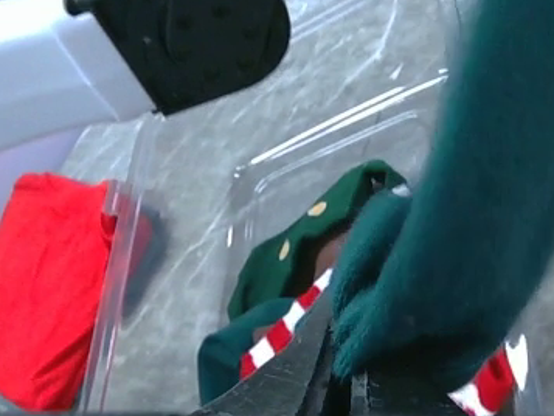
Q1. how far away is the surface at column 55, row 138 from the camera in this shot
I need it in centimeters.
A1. 91.2 centimeters, roughly.

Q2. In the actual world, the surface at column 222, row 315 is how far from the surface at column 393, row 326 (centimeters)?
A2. Looks like 43.0 centimeters.

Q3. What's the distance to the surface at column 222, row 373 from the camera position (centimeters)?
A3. I'd say 41.3 centimeters.

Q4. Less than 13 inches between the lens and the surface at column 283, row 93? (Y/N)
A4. N

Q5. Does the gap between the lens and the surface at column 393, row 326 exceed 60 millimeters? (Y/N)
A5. Y

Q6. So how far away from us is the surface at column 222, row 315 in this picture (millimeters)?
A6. Depth: 526 millimeters.

